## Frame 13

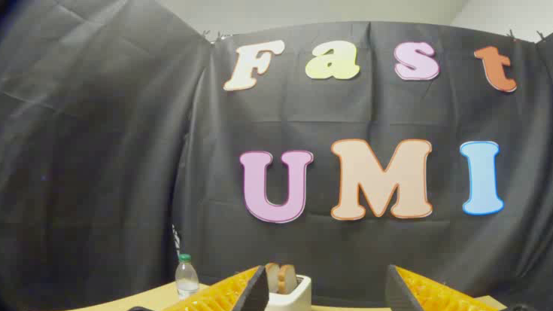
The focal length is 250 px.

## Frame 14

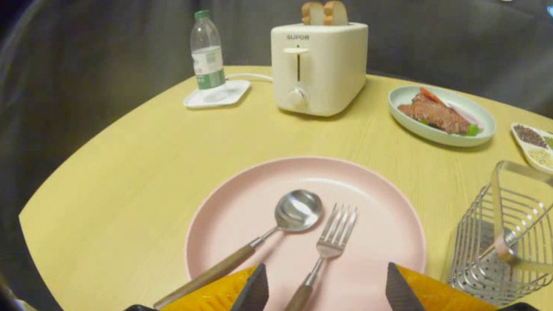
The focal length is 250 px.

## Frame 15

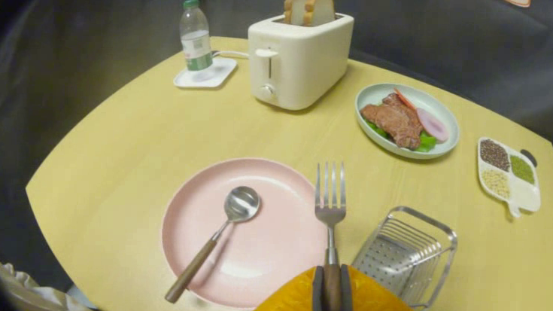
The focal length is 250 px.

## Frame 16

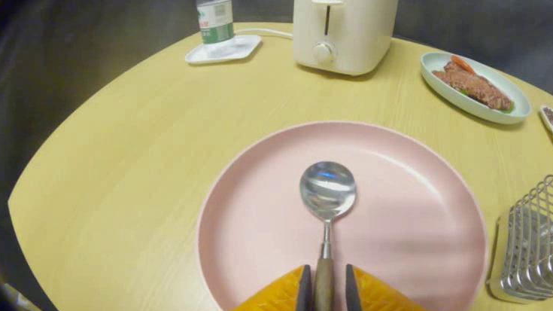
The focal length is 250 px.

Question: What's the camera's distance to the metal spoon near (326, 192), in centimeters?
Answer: 18.5 centimetres.

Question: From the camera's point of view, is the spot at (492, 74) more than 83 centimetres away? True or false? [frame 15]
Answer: False.

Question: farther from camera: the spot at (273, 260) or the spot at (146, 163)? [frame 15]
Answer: The spot at (146, 163).

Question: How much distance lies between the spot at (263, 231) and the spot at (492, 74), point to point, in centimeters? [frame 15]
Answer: 68.3 centimetres.

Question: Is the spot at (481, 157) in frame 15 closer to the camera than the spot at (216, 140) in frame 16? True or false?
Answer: False.

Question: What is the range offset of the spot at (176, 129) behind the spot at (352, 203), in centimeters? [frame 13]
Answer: 32.1 centimetres.

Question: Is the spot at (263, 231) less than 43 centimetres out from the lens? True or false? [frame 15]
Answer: True.

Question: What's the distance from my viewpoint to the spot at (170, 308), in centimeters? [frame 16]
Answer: 14.5 centimetres.

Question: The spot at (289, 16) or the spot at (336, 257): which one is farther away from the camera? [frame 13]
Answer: The spot at (289, 16).

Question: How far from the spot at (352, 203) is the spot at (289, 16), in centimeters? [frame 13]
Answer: 142.7 centimetres.

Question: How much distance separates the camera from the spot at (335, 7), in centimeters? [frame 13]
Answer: 134.7 centimetres.

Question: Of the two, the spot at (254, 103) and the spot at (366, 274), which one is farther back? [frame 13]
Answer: The spot at (254, 103).

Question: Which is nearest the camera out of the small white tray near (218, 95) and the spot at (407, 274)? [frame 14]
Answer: The spot at (407, 274).

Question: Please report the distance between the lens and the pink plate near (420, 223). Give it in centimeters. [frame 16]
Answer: 16.0 centimetres.

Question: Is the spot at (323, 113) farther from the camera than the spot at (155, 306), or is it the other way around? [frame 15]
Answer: The spot at (323, 113).

